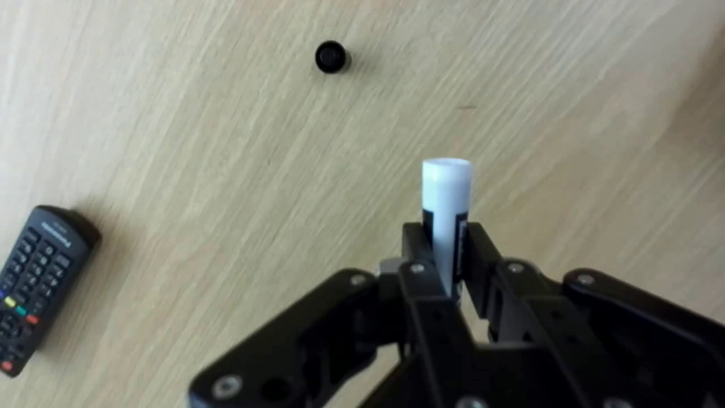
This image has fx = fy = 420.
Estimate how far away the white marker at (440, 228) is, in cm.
15.0
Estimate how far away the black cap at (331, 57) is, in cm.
24.7
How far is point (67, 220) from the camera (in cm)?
31.5
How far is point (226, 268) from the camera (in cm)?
32.3
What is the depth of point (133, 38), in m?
0.293
